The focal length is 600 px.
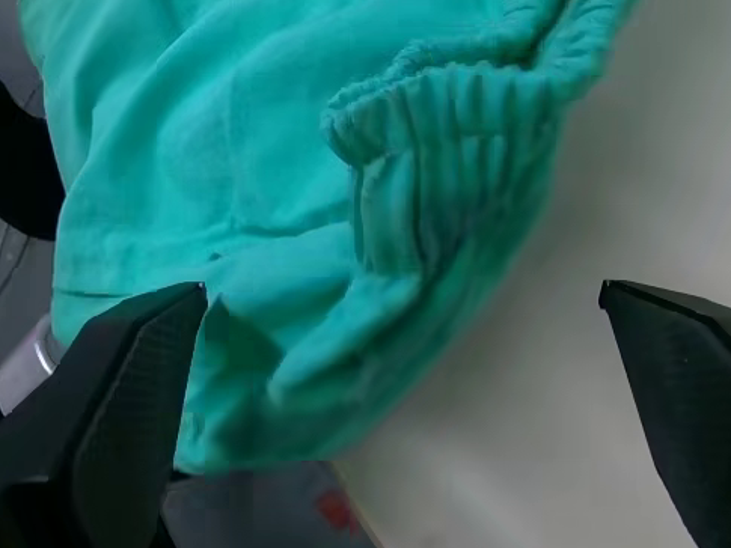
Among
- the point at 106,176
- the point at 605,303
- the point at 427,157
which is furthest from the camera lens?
the point at 106,176

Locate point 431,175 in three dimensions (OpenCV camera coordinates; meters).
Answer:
(0.008, -0.012, 0.073)

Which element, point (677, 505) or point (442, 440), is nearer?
point (677, 505)

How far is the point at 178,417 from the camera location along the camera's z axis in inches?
3.59

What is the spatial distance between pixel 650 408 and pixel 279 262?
0.06 meters

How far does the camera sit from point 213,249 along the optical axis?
12.2 centimetres

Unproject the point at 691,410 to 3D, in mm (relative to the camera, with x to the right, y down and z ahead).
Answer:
(43, 18, 81)

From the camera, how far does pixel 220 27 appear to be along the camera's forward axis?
0.466 ft

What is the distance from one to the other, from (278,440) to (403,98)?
6.3 cm

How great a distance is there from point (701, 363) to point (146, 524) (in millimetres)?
74

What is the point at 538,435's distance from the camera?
13.1 cm

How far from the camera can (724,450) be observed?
0.242 feet

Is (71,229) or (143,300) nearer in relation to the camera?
(143,300)

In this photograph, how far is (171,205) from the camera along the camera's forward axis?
0.13m

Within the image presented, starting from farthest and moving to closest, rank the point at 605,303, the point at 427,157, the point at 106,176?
the point at 106,176, the point at 605,303, the point at 427,157

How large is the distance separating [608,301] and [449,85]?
0.168 ft

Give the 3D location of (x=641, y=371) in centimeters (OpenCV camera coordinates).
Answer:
(4.3, 1.5, 9.5)

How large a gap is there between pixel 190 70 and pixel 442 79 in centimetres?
9.2

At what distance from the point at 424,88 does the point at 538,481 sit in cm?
9.6

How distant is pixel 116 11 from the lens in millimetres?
168

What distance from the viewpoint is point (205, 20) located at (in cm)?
14.7

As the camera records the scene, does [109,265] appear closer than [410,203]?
No

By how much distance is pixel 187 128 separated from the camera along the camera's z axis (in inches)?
5.14
